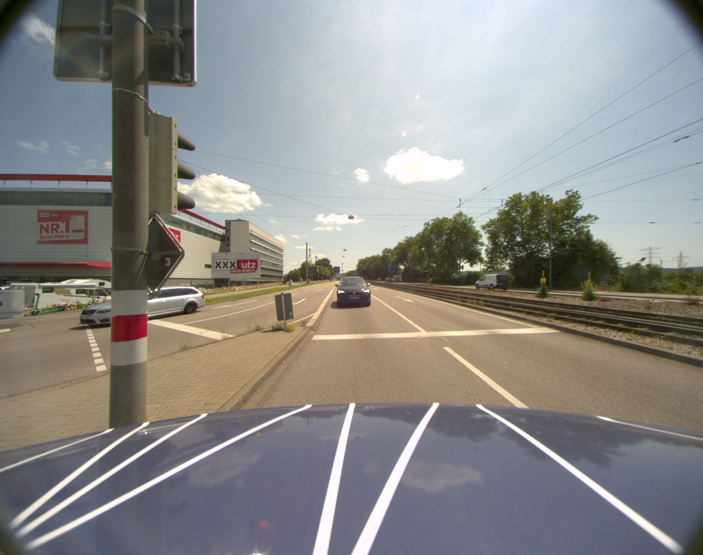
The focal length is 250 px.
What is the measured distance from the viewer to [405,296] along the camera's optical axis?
19.0 meters

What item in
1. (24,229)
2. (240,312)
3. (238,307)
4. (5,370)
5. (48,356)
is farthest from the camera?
(24,229)

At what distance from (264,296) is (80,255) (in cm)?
6858

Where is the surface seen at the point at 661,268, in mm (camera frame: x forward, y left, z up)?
(23833, -29803, 1146)

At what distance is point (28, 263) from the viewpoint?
2134 inches

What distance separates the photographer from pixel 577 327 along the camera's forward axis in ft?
25.9

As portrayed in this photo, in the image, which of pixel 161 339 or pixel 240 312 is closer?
pixel 161 339

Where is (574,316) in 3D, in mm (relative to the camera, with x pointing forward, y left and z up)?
(10001, -8969, -1489)

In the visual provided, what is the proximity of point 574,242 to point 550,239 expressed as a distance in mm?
5389

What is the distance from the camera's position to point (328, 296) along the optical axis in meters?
22.0

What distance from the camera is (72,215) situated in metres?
59.8

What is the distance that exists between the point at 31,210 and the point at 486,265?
104132mm

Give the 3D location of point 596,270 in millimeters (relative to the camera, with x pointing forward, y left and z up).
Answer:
(33226, -32740, 1389)

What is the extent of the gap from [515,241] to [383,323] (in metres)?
37.2

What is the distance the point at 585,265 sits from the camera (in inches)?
1160

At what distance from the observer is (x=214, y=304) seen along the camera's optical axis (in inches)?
677

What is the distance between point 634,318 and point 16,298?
27743mm

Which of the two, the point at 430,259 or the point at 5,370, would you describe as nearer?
the point at 5,370

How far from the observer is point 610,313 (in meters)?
11.3

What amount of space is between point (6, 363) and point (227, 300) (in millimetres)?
13095

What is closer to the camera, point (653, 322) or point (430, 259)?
point (653, 322)

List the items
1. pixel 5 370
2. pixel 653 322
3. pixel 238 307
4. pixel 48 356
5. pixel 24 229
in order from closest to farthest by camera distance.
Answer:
pixel 5 370 → pixel 48 356 → pixel 653 322 → pixel 238 307 → pixel 24 229

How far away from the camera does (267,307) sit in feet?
49.0
